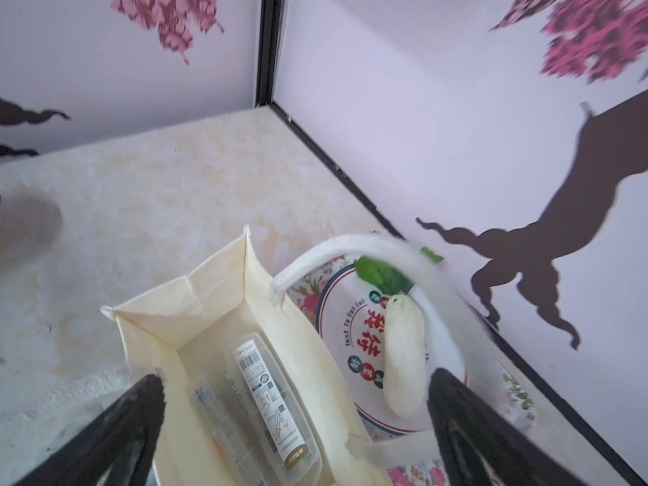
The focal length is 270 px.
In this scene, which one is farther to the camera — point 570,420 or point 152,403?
point 570,420

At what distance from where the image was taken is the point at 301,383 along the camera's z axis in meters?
0.280

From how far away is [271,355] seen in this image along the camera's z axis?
292 mm

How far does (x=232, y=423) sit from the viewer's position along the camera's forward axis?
0.817 ft

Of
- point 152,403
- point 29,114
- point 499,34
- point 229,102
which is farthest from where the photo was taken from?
point 229,102

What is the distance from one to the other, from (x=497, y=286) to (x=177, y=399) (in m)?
0.447

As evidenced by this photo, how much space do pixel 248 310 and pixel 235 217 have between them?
0.491ft

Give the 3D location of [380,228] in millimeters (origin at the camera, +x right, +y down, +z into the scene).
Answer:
(95, -25, 489)

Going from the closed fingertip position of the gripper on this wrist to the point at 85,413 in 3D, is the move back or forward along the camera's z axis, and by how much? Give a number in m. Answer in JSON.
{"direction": "forward", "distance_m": 0.153}

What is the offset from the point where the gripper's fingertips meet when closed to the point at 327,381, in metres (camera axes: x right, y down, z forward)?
(0.011, 0.050, 0.114)

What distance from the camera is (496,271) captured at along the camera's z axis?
43.6cm

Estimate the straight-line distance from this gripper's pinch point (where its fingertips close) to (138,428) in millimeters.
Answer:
50

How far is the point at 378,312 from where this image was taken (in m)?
0.387

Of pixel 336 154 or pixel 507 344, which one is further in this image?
pixel 336 154

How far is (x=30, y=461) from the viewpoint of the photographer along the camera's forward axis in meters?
0.221

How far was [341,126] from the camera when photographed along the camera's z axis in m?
0.537

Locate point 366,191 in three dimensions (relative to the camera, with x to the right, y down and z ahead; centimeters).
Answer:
(8.1, -9.6, 54.9)

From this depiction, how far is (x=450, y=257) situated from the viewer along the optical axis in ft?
1.566

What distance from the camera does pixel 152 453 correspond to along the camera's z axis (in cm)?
8.5

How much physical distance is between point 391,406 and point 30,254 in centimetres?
47.0

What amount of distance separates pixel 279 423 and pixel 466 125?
407 mm

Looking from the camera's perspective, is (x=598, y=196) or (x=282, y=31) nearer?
(x=598, y=196)

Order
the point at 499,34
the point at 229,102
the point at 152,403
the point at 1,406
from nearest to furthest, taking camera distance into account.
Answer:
1. the point at 152,403
2. the point at 1,406
3. the point at 499,34
4. the point at 229,102

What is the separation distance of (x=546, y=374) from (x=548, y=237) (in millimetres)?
193

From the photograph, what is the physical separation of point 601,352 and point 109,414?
1.703 feet

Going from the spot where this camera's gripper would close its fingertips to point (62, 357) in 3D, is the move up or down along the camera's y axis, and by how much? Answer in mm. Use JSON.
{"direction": "down", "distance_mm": 67}

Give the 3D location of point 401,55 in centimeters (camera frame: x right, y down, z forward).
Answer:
(11.3, -26.0, 41.0)
